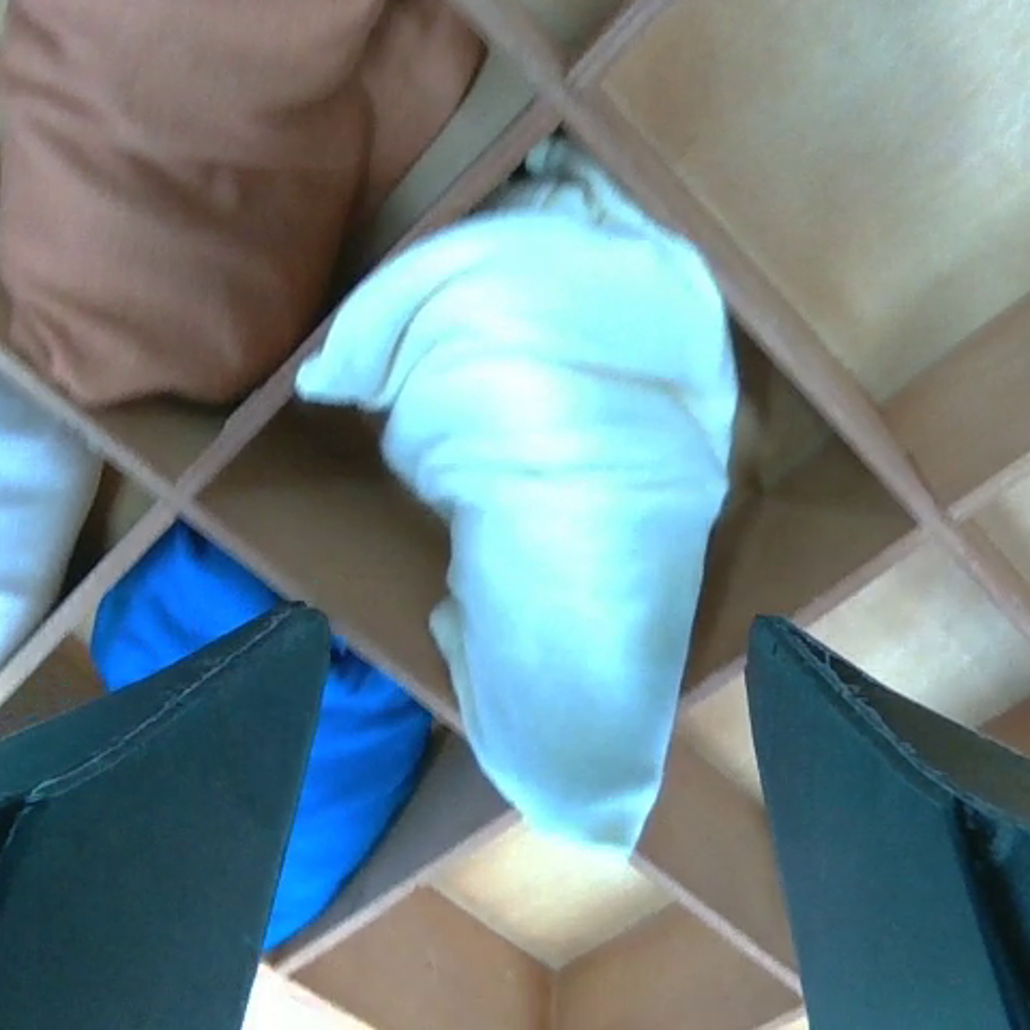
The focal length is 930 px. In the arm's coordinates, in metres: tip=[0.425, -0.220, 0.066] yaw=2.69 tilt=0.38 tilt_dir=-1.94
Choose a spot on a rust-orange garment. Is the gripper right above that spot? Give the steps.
Rust-orange garment: pixel (224, 123)
Spot straight below the gripper: (531, 632)
Error right in the image ≈ -0.041 m
Error up in the image ≈ 0.075 m
Image right, in the arm's axes = (cos(yaw), sin(yaw)) = (cos(2.69), sin(2.69)) = (-0.900, 0.436)
Image up, in the arm's axes = (-sin(yaw), cos(yaw)) = (-0.436, -0.900)
Move = error right × image right + error up × image up = -0.041 × (-0.900, 0.436) + 0.075 × (-0.436, -0.900) = (0.004, -0.085) m
New position = tip + move = (0.425, -0.220) + (0.004, -0.085) = (0.429, -0.305) m
Distance to move = √(0.004² + (-0.085)²) = 0.085 m
Lined up (within 0.02 m)? 0.085 ≥ 0.02, so no
